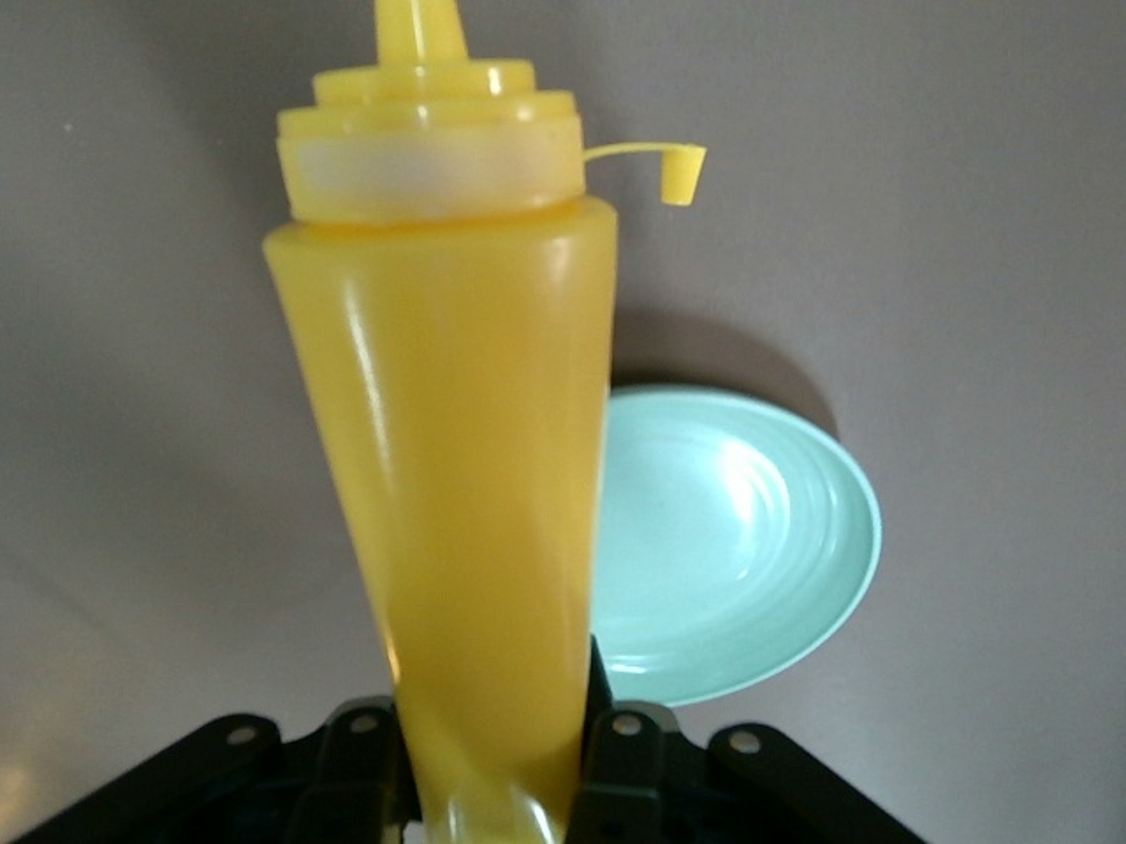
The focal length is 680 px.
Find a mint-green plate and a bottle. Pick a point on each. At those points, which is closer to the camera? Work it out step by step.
Mint-green plate: at (741, 517), depth: about 29.6 cm
Bottle: at (444, 262), depth: about 7.1 cm
Compare the depths: 7.1 < 29.6
Closer to the camera: bottle
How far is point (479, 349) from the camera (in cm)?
7.6
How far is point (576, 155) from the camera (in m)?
0.078
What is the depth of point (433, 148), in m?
0.069
